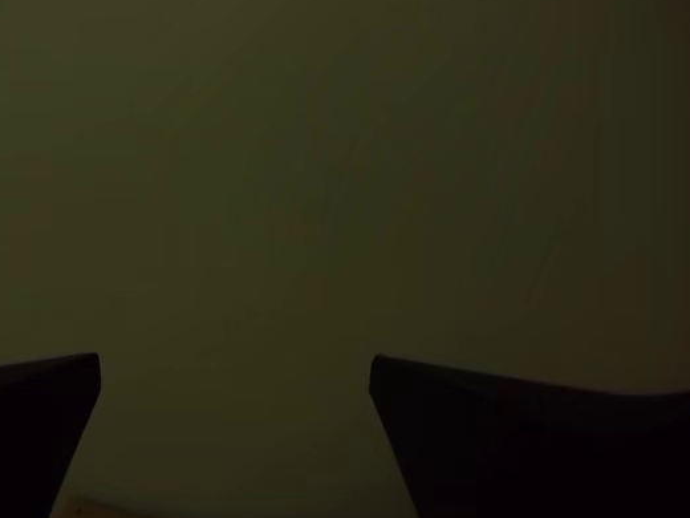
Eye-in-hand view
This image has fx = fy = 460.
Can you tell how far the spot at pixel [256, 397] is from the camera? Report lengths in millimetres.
around 544 mm
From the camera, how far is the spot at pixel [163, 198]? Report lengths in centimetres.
around 49.2 cm
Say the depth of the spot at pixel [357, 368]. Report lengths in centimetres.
around 55.7 cm
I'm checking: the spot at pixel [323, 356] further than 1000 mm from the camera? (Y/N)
N
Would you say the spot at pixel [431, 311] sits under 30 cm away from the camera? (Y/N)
N
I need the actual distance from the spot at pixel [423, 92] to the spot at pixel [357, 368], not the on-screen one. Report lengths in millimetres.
around 342 mm
